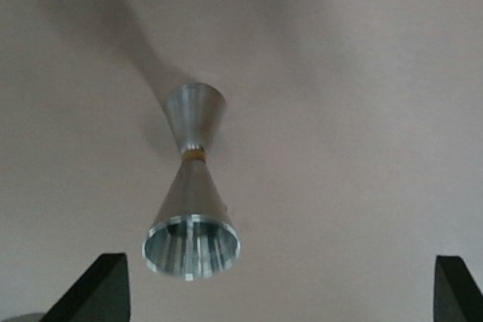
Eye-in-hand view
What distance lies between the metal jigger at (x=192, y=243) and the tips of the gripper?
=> about 4.6 in
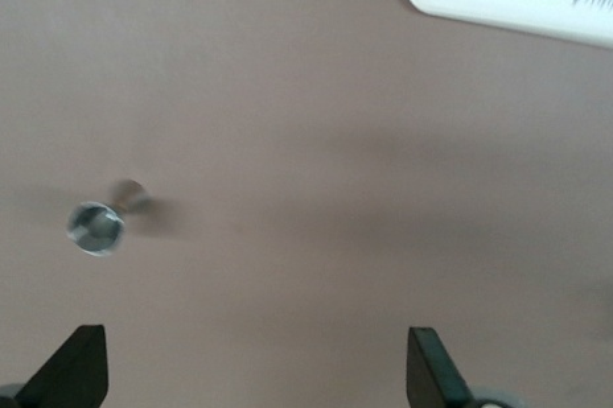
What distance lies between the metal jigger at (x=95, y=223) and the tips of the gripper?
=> about 13.5 in
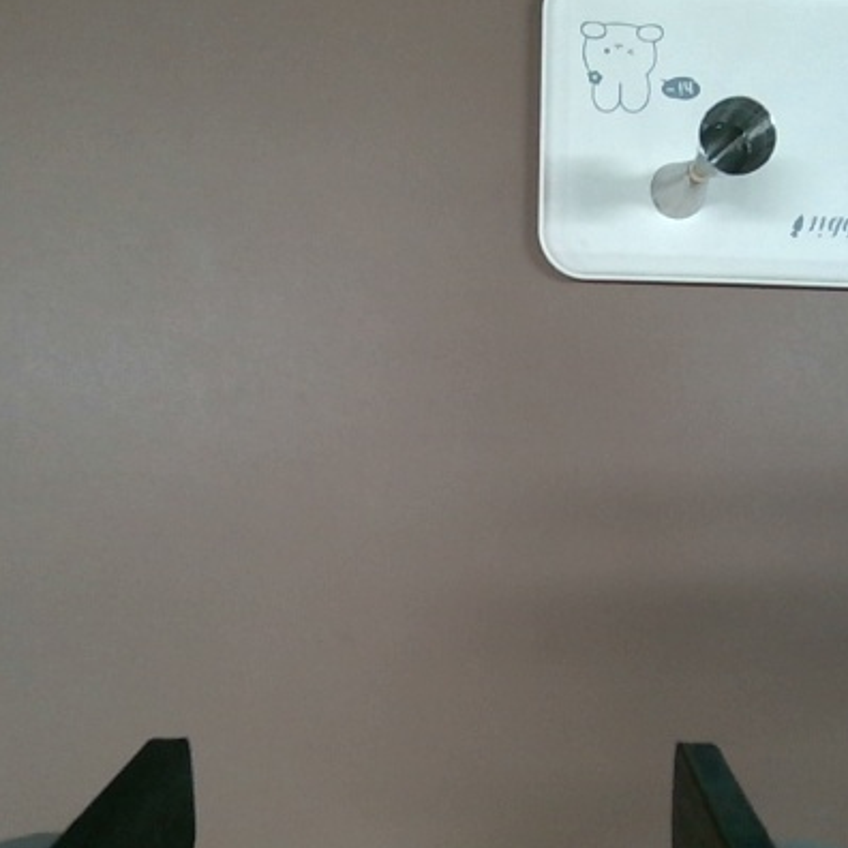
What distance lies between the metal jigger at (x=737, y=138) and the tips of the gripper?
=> about 17.6 in
